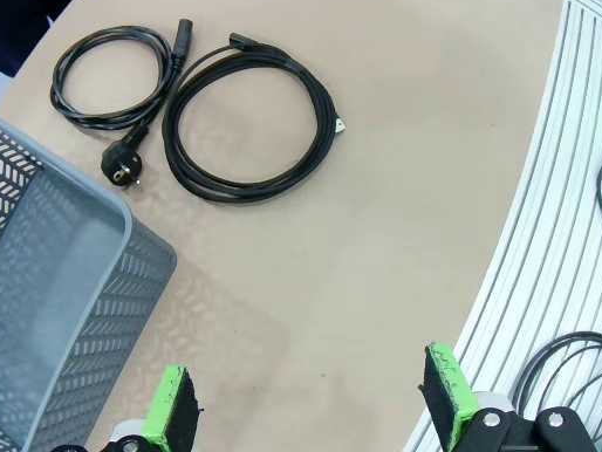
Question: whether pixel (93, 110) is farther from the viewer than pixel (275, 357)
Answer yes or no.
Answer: yes

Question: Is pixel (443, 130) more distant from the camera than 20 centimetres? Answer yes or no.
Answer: yes

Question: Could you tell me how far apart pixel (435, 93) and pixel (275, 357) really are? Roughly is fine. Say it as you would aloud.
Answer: thirty-one centimetres

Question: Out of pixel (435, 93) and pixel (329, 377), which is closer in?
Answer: pixel (329, 377)

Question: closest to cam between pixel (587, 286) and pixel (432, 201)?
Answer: pixel (432, 201)

